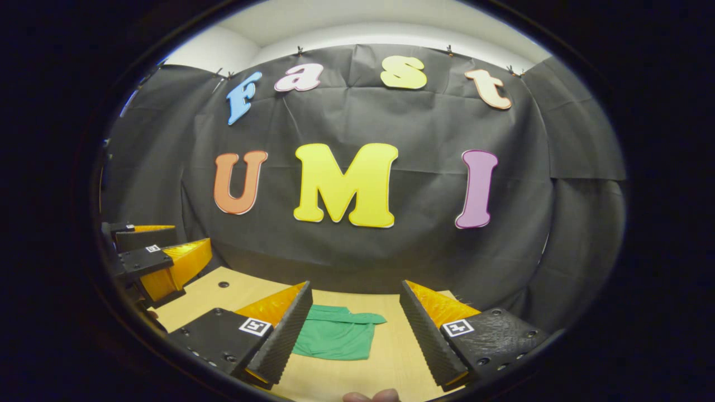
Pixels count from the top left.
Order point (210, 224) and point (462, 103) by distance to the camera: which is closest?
point (462, 103)
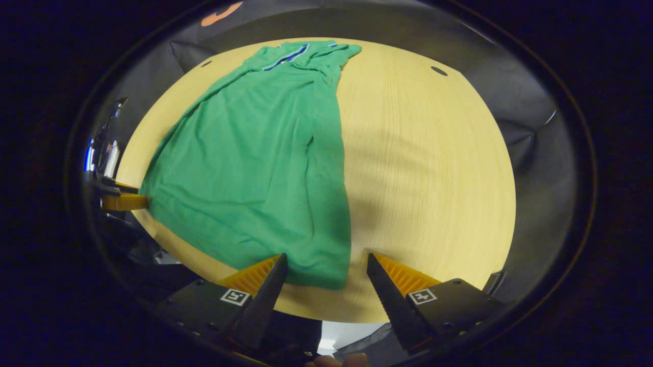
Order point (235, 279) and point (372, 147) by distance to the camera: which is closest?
point (235, 279)
